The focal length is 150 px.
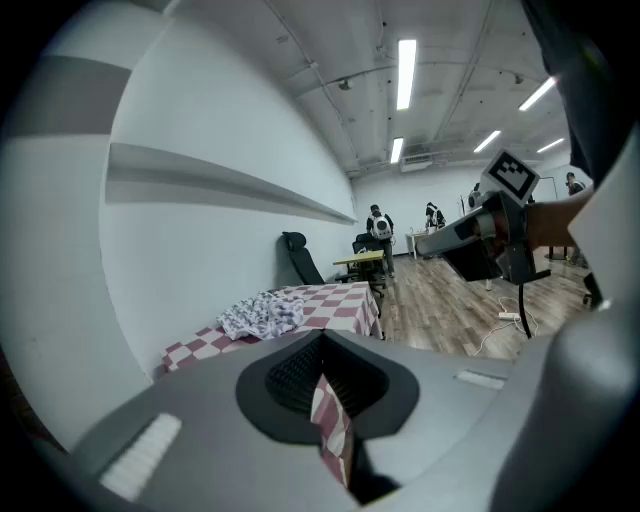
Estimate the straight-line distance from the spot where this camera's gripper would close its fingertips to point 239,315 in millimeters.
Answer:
626

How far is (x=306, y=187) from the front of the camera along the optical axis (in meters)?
1.540

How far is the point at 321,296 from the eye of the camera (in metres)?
0.748

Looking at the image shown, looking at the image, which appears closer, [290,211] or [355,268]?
[290,211]

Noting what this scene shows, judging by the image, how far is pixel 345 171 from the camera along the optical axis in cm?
464.0

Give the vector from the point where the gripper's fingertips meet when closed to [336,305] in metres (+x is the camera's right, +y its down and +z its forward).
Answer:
(0.061, 0.160, 0.493)

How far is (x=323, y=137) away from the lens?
9.169ft

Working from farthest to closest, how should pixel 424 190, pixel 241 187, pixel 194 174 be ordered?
pixel 424 190 > pixel 241 187 > pixel 194 174

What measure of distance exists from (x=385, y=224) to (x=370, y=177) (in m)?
3.304

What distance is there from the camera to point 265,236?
107.7 centimetres

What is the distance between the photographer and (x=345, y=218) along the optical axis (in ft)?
11.811

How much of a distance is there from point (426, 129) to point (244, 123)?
459.7cm

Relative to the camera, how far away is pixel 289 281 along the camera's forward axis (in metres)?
1.261

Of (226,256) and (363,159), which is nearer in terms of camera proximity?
(226,256)

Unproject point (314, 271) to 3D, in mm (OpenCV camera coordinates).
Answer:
(-52, 166, 1425)

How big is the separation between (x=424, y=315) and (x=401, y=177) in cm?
489.5

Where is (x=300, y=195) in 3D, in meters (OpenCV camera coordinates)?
(-0.189, -0.571, 1.400)

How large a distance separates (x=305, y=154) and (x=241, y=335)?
77.88 inches

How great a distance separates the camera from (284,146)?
122.3cm

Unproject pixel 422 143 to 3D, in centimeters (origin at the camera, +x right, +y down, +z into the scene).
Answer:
(304.4, -329.3, 335.5)

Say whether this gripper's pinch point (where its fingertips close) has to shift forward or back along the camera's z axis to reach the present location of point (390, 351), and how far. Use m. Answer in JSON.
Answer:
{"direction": "back", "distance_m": 0.042}

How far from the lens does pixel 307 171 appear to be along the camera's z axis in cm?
166.5

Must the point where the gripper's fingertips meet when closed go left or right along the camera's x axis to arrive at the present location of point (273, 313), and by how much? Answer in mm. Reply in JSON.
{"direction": "left", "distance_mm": 172}

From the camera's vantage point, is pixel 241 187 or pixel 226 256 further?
pixel 241 187

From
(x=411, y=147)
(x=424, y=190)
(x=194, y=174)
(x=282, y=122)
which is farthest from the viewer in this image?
(x=424, y=190)

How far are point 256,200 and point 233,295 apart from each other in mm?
690

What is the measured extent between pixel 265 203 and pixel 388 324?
177.7 centimetres
